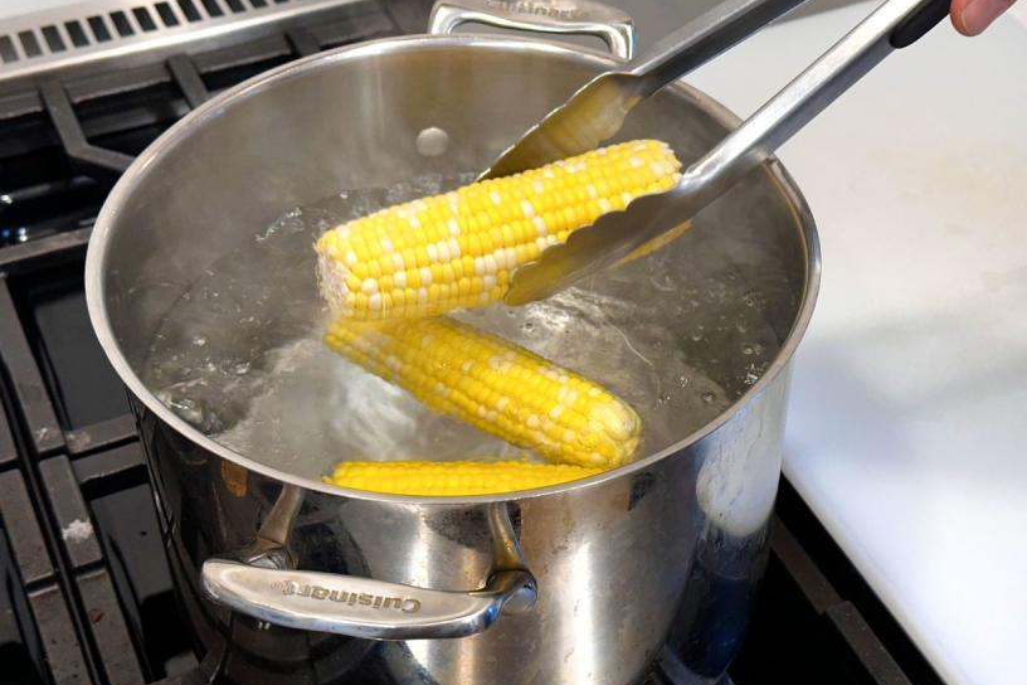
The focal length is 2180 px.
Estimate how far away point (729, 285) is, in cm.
96.7
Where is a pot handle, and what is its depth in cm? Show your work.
Position in the image: (360, 593)
Edge pixels: (202, 583), (536, 596)
Size in pixels = √((536 − 202)² + (596 − 583)²) = 334 px
True size ≈ 11.0 cm
Distance = focal length × true size / size in pixels = 2180 × 11.0 / 334 = 71.8 cm
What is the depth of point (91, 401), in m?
1.018
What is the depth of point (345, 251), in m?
0.882
